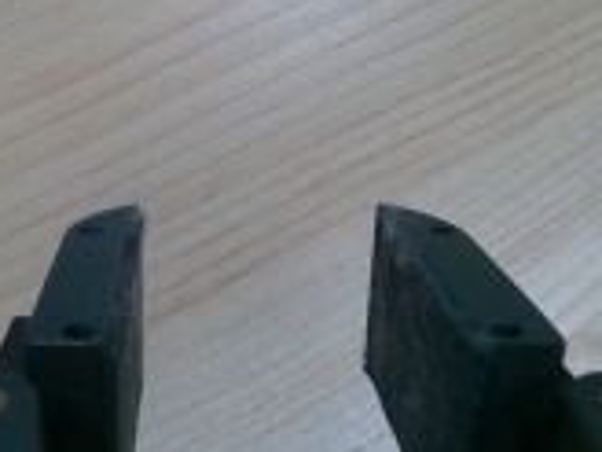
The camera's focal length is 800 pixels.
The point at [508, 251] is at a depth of 176 mm.
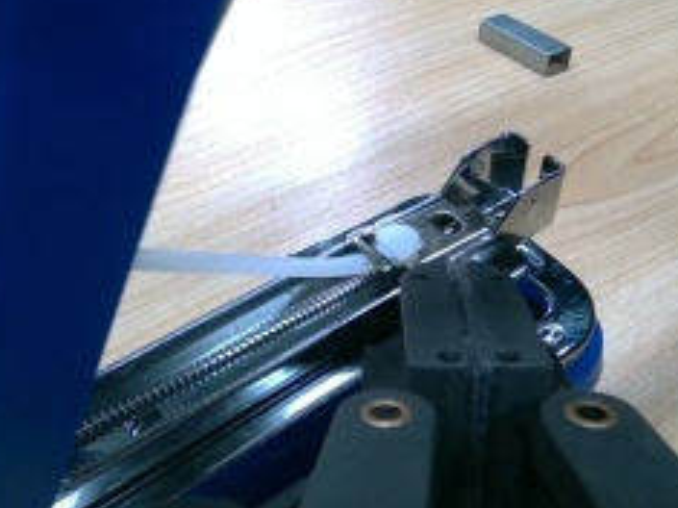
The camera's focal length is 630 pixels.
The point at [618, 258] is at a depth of 152 mm.
